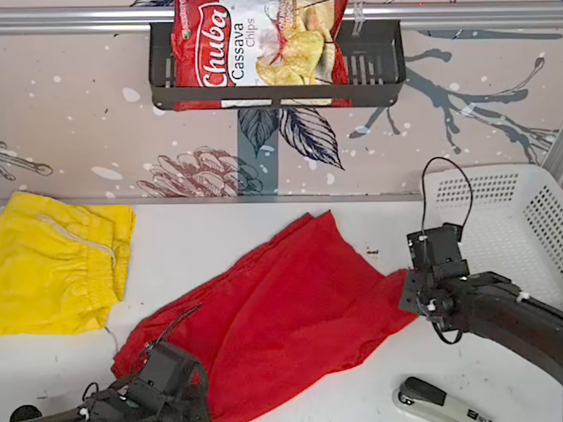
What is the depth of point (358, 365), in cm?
97.8
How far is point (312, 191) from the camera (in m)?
1.282
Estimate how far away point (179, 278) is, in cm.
110.3
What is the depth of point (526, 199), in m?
1.195
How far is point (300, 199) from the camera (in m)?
1.296
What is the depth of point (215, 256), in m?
1.147
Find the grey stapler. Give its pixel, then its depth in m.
(414, 396), 0.902 m
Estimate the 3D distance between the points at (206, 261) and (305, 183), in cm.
30.5
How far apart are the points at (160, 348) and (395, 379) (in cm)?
44.0
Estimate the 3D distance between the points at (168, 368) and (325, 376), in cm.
33.5
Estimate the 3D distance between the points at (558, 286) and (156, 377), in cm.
81.1
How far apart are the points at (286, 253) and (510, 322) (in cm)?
53.0
